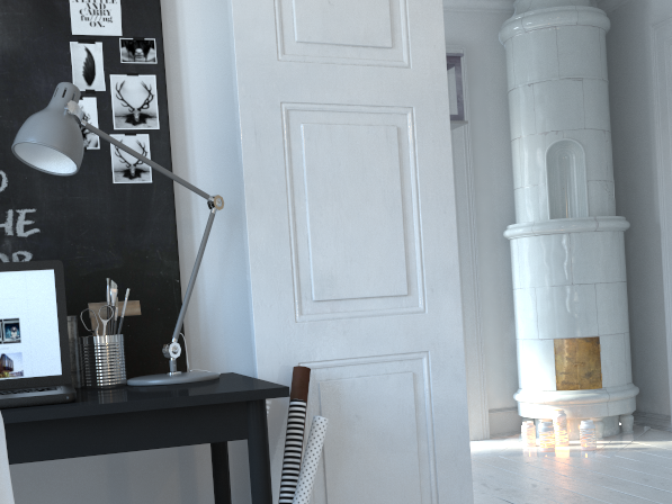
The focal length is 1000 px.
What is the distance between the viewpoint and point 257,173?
108 inches

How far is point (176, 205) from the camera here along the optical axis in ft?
9.33

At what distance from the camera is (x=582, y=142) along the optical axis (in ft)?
19.7

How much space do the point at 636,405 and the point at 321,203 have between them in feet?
14.3

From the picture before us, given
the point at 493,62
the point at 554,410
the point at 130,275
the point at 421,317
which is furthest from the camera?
the point at 493,62

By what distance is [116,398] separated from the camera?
6.86ft

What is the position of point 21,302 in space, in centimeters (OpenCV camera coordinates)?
(-73, 12, 234)

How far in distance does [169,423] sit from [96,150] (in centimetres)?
95

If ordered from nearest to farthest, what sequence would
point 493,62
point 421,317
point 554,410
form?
point 421,317 < point 554,410 < point 493,62

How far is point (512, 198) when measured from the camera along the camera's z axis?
6.50 metres

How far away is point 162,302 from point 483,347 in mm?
3850

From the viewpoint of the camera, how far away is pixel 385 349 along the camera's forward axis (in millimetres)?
2866

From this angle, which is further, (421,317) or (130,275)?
(421,317)

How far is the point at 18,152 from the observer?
2306mm

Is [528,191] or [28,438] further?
[528,191]

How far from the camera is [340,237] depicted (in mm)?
2830

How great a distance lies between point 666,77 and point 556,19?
743 millimetres

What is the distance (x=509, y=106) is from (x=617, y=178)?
37.2 inches

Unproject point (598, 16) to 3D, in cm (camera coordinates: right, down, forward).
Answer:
(158, -141, 608)

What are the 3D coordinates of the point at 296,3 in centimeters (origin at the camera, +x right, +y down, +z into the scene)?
(-11, -68, 283)

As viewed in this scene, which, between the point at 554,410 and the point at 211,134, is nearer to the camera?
the point at 211,134

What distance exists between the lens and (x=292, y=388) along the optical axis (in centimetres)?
267

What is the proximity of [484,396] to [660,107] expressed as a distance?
2.08 metres
